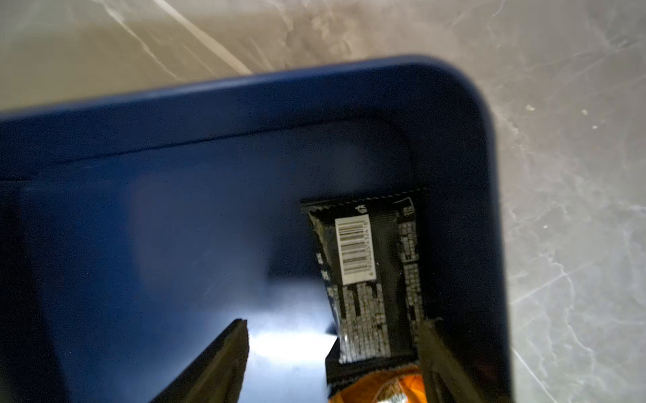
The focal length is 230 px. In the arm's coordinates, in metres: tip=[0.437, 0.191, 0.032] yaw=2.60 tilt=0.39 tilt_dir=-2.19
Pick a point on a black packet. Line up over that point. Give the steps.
Black packet: pixel (373, 279)
Spot straight below the gripper: (327, 318)
Gap right in the image ≈ 0.020 m
Gap up in the image ≈ 0.018 m
Image right, in the arm's axes = (cos(yaw), sin(yaw)) = (cos(2.60), sin(2.60)) = (-0.857, 0.516)
Image up, in the arm's axes = (-sin(yaw), cos(yaw)) = (-0.516, -0.857)
Move = gap right × image right + gap up × image up = 0.020 × (-0.857, 0.516) + 0.018 × (-0.516, -0.857) = (-0.026, -0.005) m
Target = tip + move = (0.437, 0.191) + (-0.026, -0.005) = (0.411, 0.186) m
Distance to move = √((-0.026)² + (-0.005)²) = 0.026 m
Lined up before the move (within 0.02 m)? 0.026 ≥ 0.02, so no
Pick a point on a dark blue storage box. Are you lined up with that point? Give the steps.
Dark blue storage box: pixel (155, 235)
Spot straight below the gripper: (327, 318)
Gap right in the image ≈ -0.084 m
Gap up in the image ≈ 0.033 m
Image right, in the arm's axes = (cos(yaw), sin(yaw)) = (cos(2.60), sin(2.60)) = (-0.857, 0.516)
Image up, in the arm's axes = (-sin(yaw), cos(yaw)) = (-0.516, -0.857)
Move = gap right × image right + gap up × image up = -0.084 × (-0.857, 0.516) + 0.033 × (-0.516, -0.857) = (0.055, -0.072) m
Target = tip + move = (0.437, 0.191) + (0.055, -0.072) = (0.492, 0.119) m
Distance to move = √(0.055² + (-0.072)²) = 0.091 m
Lined up (within 0.02 m)? 0.091 ≥ 0.02, so no
